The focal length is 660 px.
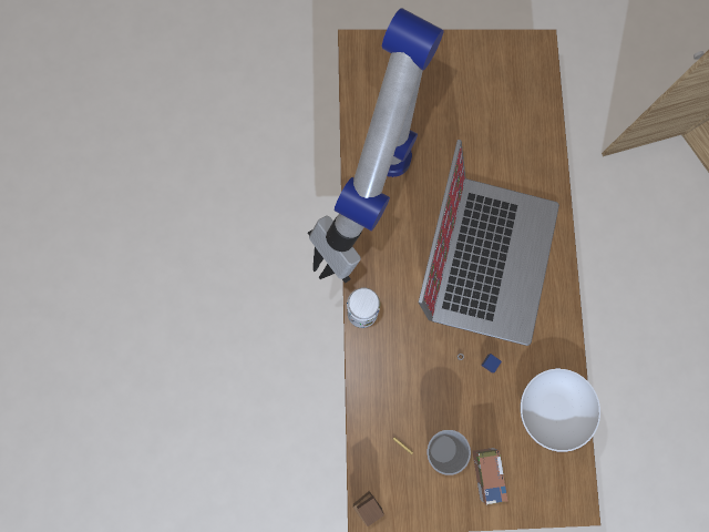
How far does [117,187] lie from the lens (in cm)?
228.2

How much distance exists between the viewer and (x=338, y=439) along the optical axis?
2124 mm

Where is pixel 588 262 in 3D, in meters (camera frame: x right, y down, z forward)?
(0.811, -0.014, 2.242)

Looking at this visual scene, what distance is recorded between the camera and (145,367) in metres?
2.166

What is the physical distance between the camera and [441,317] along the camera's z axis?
1377 mm

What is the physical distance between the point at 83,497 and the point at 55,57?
1495mm

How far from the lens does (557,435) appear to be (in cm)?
133.6

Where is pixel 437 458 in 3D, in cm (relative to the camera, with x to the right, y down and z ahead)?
(16.8, 39.0, 133.0)

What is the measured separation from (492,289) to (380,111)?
553mm

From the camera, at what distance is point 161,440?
2.122 metres

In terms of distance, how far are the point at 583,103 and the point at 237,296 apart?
1.408 m

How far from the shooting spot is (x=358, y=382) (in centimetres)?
136.2

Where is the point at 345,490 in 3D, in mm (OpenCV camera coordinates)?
(-29, 712, 2094)

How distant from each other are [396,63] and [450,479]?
0.826 m

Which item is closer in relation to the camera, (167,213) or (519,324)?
(519,324)

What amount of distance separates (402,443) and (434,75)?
2.676 feet

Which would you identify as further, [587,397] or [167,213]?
[167,213]

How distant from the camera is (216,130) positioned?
2.325 meters

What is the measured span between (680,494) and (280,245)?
5.085 feet

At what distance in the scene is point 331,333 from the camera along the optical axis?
2.190 meters
